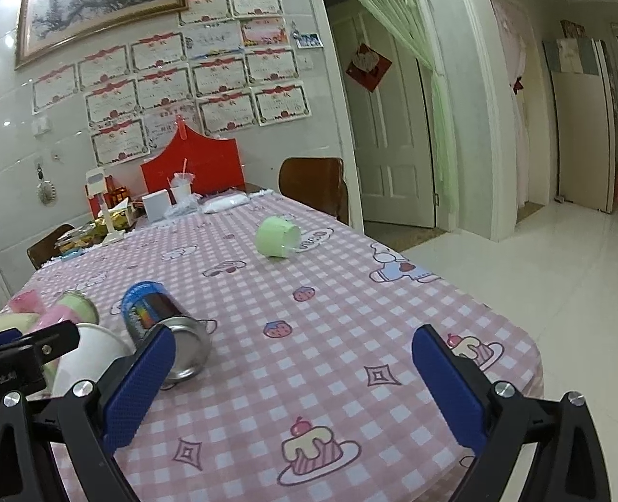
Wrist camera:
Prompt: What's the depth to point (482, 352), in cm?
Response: 20.5 cm

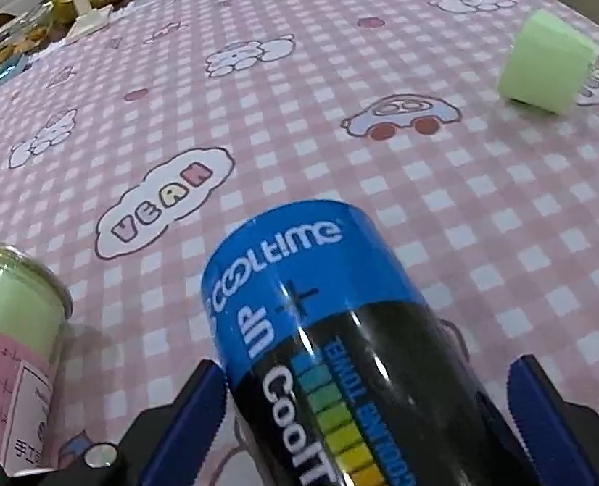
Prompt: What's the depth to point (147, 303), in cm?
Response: 20.6 cm

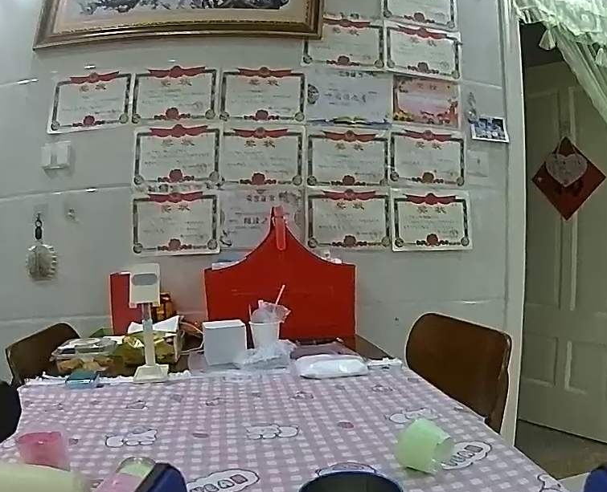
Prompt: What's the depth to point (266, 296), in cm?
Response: 132.4 cm

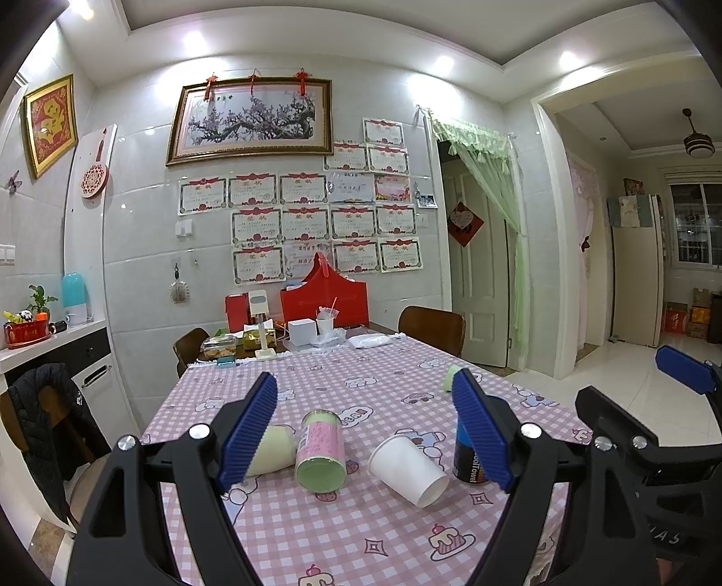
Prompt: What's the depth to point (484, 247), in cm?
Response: 230.6 cm

